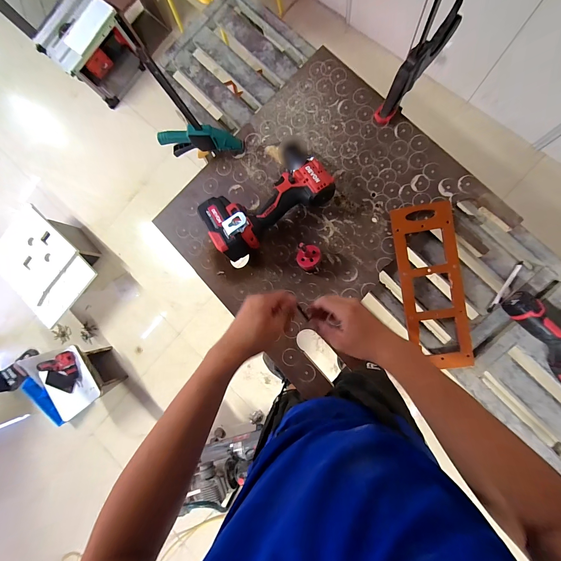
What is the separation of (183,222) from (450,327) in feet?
1.977

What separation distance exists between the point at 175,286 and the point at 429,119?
166.2 centimetres

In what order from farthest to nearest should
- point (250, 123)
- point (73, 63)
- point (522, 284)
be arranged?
point (73, 63) → point (250, 123) → point (522, 284)

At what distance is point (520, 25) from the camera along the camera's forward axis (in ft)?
3.343

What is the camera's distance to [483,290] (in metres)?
0.536

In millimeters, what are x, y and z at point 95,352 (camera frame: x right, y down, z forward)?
(-1084, 422, 1581)

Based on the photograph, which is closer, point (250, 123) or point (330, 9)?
point (250, 123)

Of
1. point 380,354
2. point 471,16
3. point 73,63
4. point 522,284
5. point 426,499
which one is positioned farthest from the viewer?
point 73,63

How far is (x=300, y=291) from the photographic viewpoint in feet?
1.859

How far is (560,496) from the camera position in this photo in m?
0.286

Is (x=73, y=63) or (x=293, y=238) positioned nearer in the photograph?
(x=293, y=238)

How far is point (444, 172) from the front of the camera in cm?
53.1

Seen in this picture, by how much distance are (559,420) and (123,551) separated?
0.726 m

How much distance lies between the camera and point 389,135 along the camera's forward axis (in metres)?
0.554

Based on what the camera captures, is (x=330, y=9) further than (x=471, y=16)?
Yes

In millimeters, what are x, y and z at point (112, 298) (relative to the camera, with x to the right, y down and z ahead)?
(-1038, 110, 1667)

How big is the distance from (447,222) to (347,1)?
1.644 m

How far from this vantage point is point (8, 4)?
4.922ft

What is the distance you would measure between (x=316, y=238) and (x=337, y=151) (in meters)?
0.189

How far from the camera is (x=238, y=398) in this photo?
4.939ft

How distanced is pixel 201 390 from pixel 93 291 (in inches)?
65.74

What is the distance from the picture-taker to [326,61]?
0.582 m

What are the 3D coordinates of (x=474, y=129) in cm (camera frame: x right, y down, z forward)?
(106.2, -82.4, 147.8)
